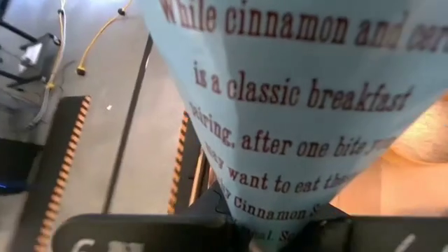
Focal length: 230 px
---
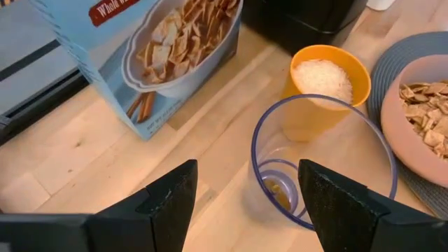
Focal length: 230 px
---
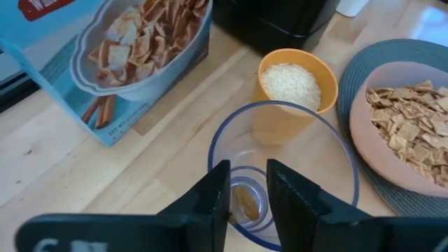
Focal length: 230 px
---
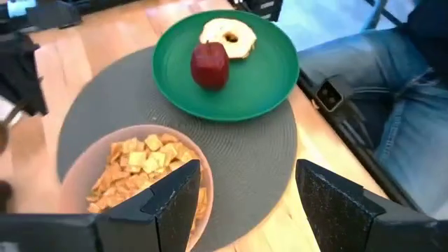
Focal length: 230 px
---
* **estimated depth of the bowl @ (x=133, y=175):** 0.27 meters
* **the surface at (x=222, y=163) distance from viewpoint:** 0.35 meters
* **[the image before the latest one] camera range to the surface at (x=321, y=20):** 0.31 meters
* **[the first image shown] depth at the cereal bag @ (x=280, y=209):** 0.06 meters
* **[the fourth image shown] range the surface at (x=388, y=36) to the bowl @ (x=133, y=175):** 0.88 meters
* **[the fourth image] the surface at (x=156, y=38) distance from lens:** 0.47 meters
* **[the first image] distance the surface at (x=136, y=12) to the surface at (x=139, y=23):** 0.17 meters
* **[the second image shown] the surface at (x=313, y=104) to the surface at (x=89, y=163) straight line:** 0.26 meters
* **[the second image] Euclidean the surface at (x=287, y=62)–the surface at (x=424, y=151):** 0.21 meters
